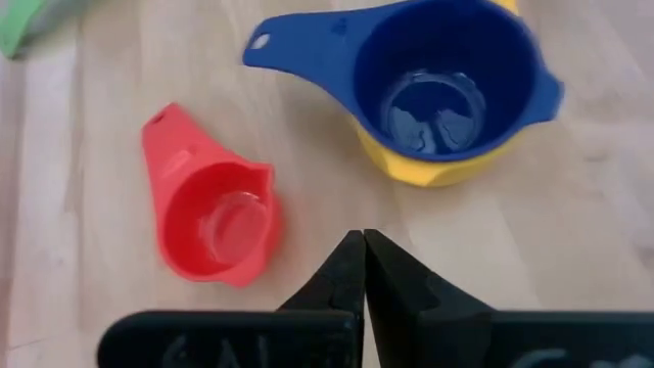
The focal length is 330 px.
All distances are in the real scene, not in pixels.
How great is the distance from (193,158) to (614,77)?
217 mm

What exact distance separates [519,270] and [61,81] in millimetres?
314

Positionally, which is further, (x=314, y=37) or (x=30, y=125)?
(x=30, y=125)

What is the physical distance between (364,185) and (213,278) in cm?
8.6

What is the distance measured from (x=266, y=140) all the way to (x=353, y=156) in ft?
0.171

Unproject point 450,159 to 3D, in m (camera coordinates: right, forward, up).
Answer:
(0.045, 0.125, 0.010)

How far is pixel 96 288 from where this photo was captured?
0.185 meters

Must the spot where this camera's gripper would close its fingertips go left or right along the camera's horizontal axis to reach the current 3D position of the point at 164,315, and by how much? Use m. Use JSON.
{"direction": "left", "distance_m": 0.028}

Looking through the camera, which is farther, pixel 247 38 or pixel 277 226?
pixel 247 38

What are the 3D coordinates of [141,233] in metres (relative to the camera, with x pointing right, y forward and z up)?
(-0.107, 0.190, -0.027)

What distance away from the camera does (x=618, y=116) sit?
0.162 m

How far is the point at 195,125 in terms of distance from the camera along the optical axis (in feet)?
0.615

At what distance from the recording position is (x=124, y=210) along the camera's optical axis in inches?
7.75

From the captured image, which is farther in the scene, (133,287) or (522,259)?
(133,287)

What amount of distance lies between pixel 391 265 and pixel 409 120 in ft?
0.325

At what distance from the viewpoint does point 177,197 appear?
0.540ft

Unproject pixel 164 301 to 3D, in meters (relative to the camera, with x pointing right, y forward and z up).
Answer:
(-0.087, 0.176, -0.061)

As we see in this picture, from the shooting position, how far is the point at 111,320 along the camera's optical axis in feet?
0.583

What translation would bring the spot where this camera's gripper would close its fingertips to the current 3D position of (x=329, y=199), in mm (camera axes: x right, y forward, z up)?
(-10, 67, 12)

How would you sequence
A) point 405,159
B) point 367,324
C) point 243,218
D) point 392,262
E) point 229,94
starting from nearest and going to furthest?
point 392,262 → point 405,159 → point 367,324 → point 243,218 → point 229,94

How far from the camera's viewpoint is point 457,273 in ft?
0.508

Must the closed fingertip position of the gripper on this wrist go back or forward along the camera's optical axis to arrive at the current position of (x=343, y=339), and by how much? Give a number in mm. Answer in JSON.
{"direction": "back", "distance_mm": 73}

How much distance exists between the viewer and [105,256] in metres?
0.190

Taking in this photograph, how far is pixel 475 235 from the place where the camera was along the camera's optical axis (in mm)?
158

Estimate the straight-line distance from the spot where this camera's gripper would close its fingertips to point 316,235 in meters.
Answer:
0.065

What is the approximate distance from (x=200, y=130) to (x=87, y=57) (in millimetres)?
137

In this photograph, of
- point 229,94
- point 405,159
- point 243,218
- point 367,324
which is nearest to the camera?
point 405,159
